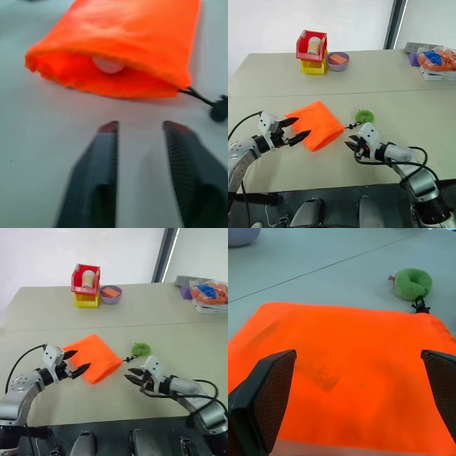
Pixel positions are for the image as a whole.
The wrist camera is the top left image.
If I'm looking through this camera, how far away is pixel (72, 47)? 5.4 in.
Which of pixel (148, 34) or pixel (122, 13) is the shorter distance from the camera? Pixel (148, 34).
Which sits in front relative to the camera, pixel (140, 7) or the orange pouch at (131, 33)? The orange pouch at (131, 33).
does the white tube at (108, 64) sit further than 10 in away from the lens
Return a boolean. False
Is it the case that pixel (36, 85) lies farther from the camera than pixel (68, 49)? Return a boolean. True
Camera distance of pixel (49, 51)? 5.6 in.
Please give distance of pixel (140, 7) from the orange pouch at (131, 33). 2.2 in.
